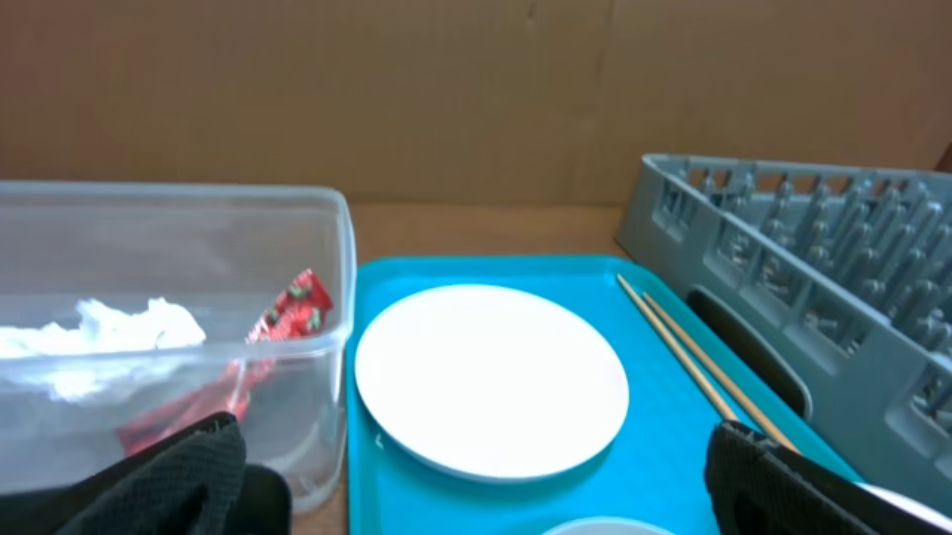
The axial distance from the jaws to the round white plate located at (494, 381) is 20.2 centimeters.
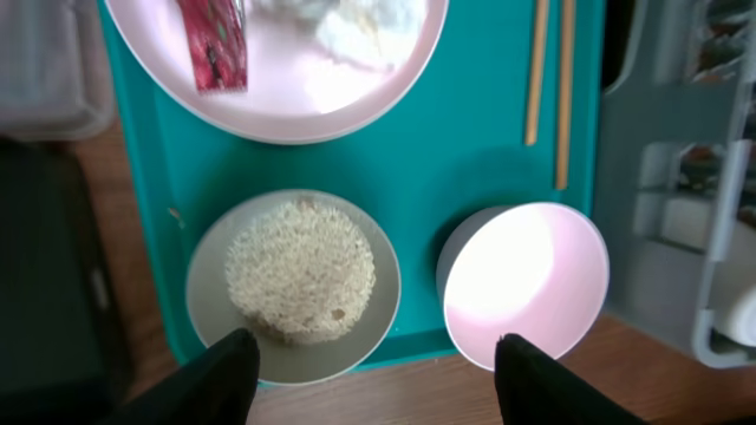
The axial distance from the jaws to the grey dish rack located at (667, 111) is 16.3 centimeters.
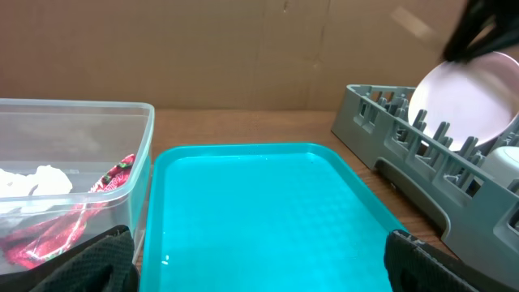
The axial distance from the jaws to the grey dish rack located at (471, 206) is 16.9 centimeters.
